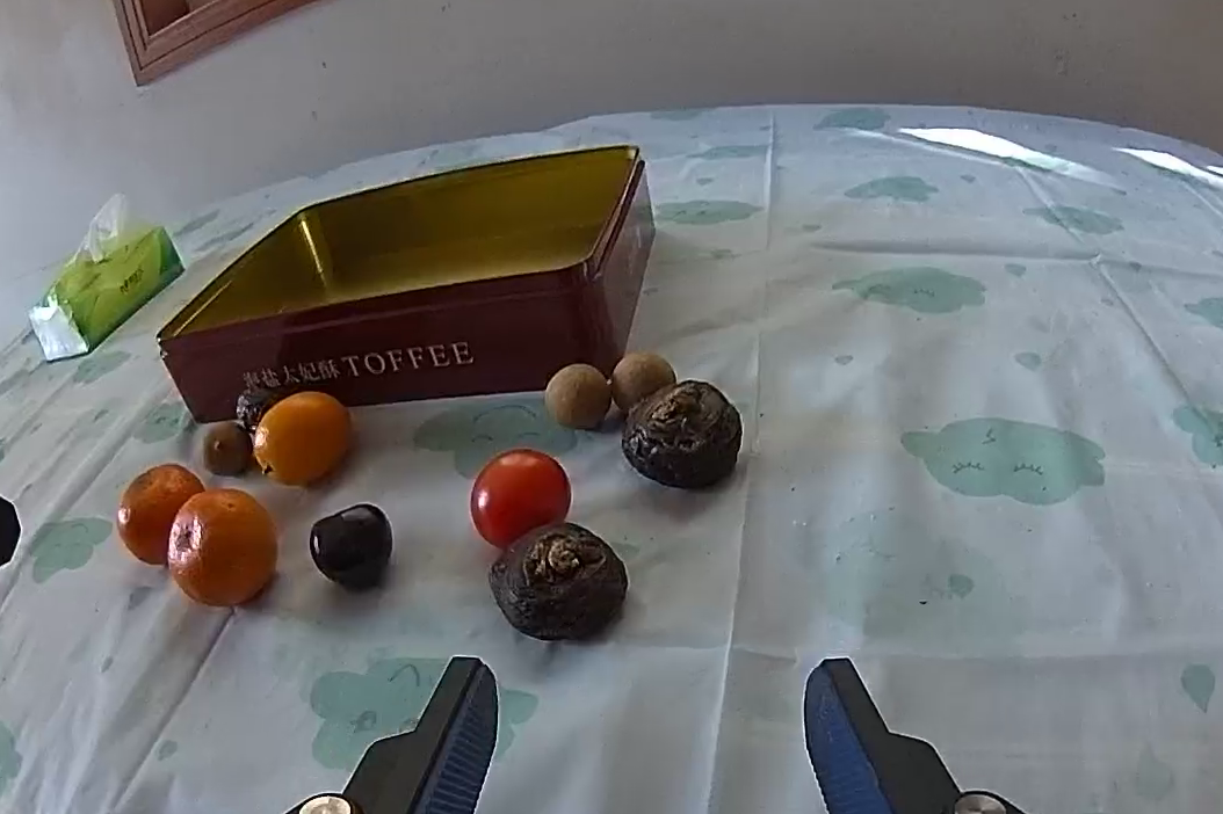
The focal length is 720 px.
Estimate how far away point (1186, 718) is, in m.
0.137
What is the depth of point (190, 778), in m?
0.164
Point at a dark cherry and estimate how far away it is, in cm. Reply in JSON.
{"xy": [352, 545], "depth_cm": 20.5}
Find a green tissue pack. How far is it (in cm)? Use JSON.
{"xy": [108, 284], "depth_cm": 45.6}
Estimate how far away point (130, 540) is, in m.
0.221
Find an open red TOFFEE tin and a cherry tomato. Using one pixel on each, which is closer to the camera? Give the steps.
Open red TOFFEE tin: pixel (421, 377), depth ≈ 28.6 cm
Cherry tomato: pixel (520, 495), depth ≈ 20.0 cm
Depths: 20.0 < 28.6
Answer: cherry tomato
